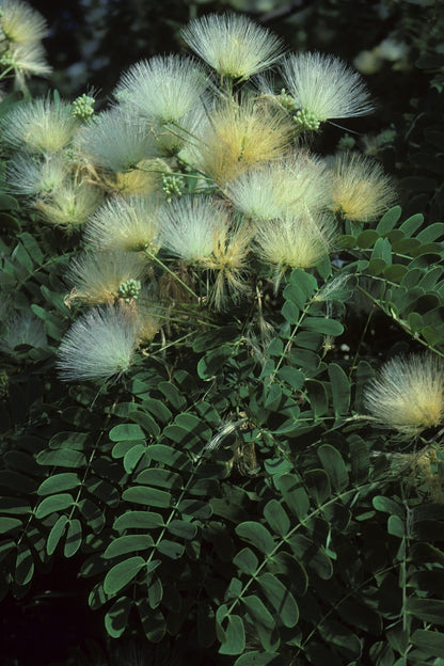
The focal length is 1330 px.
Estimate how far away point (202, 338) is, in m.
0.804
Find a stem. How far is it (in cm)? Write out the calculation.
Position in the image: (171, 273)
Endpoints: (145, 249), (199, 299)
Size in the image = sqrt((199 - 145)**2 + (299 - 249)**2) = 74 px
Real size ~ 4.5 cm
Depth = focal length * real size / size in the image = 1330 * 4.5 / 74 = 80.9 cm
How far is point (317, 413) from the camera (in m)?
0.776
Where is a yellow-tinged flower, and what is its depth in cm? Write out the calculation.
Position in the image: (282, 187)
Endpoints: (228, 197), (327, 178)
Size in the image = sqrt((327 - 228)**2 + (197 - 178)**2) = 101 px
Real size ~ 6.0 cm
Depth = focal length * real size / size in the image = 1330 * 6.0 / 101 = 79.0 cm
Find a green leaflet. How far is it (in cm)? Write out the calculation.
Position in the image: (122, 574)
Endpoints: (105, 591), (141, 557)
Size in the image = sqrt((141 - 105)**2 + (591 - 557)**2) = 50 px
Real size ~ 2.8 cm
Depth = focal length * real size / size in the image = 1330 * 2.8 / 50 = 74.5 cm
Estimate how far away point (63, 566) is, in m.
0.915
